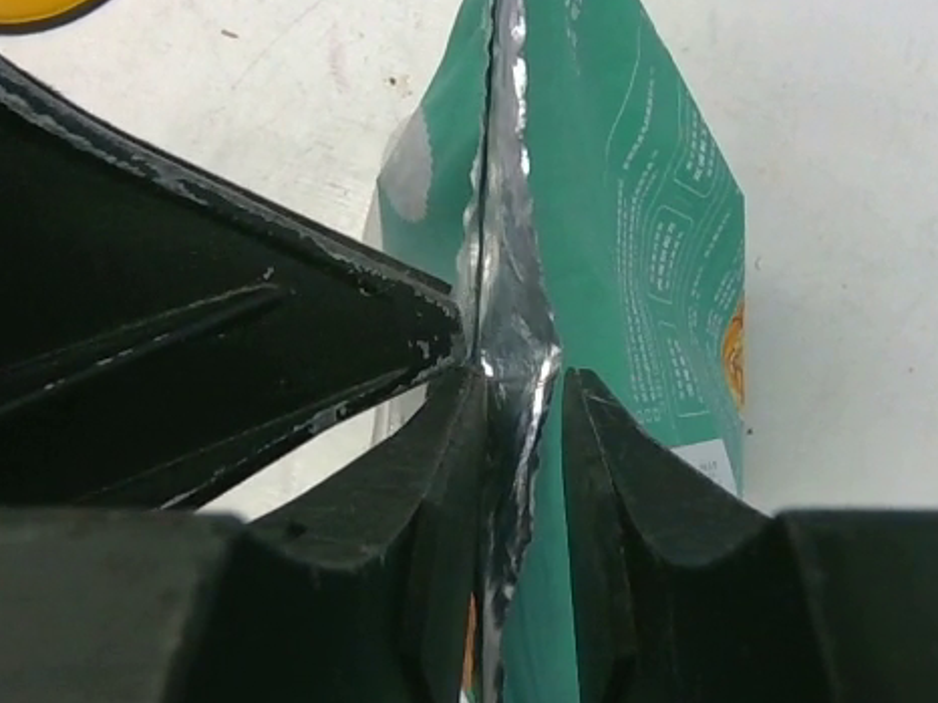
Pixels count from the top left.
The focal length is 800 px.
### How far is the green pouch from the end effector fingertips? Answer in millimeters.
41

